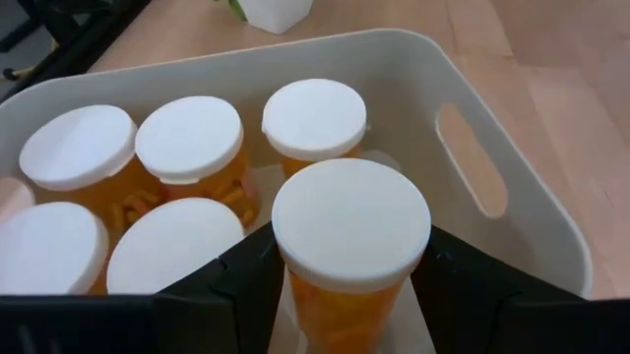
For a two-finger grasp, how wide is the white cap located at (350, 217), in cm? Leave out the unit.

4.4

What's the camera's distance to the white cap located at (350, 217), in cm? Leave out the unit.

9.1

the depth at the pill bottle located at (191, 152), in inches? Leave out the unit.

5.5

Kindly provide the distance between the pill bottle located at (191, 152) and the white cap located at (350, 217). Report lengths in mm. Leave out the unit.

84

